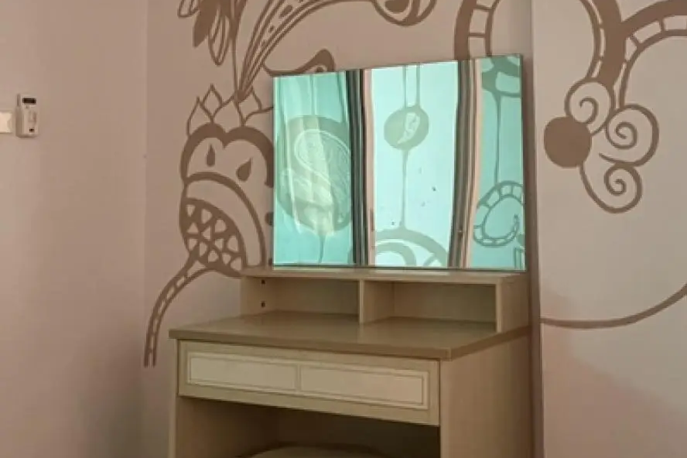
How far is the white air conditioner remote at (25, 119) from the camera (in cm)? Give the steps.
Endpoints: (27, 95), (27, 138)
Actual size ≈ 13.8 cm
Size in pixels = 138 − 95 = 43 px
Focal length ≈ 920 px
Depth = focal length × actual size ÷ size in pixels = 920 × 13.8 ÷ 43 = 295.3 cm
